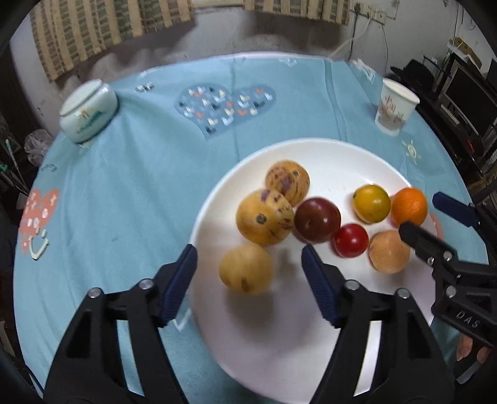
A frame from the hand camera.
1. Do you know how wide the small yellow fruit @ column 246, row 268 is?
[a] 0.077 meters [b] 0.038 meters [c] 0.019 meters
b
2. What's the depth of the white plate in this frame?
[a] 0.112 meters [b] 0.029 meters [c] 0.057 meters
a
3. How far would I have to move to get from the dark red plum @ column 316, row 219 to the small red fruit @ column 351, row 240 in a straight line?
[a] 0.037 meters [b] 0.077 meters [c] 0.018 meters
a
